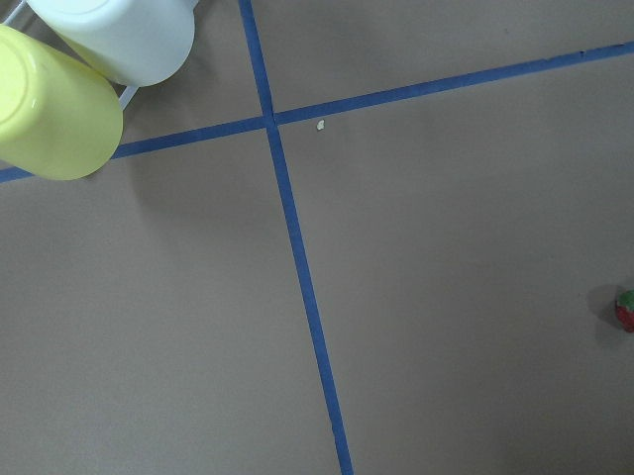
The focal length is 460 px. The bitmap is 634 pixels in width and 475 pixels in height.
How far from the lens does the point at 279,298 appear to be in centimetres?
37.4

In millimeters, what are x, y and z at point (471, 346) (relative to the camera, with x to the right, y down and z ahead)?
(128, 89, 384)

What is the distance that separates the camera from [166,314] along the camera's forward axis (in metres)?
0.37

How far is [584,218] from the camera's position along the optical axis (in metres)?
0.39

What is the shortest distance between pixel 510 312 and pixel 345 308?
13.9 centimetres

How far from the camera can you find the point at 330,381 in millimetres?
378

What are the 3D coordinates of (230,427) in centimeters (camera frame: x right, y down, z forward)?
(-7.1, 15.2, 37.5)

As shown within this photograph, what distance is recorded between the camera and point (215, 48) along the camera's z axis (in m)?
0.36

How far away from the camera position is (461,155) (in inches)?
14.91

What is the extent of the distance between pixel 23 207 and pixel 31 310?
0.08 metres

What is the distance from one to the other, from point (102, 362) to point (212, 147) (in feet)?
0.63

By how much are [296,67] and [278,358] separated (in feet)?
0.77

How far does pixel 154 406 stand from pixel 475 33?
40.0 cm

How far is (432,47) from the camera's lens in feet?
1.23

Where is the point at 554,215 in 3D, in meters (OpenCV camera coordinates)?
(0.198, -0.021, 0.384)

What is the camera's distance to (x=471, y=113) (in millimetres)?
378

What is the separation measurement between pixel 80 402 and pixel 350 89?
331 millimetres

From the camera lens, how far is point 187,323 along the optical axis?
37.0 cm
